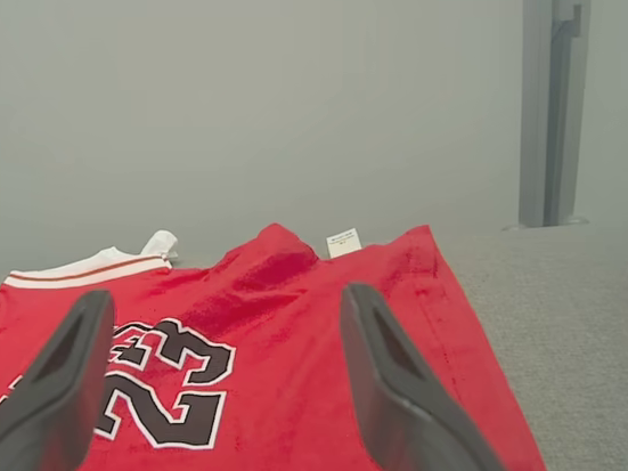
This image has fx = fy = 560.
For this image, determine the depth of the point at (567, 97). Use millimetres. 714 mm.
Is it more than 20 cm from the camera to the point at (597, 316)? Yes.
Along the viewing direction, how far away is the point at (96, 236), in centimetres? 81.9 cm.
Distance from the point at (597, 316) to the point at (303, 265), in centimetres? 18.5 cm.
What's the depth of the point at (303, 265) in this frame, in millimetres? 420 mm.
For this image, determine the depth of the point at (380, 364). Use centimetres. 8.8 cm.
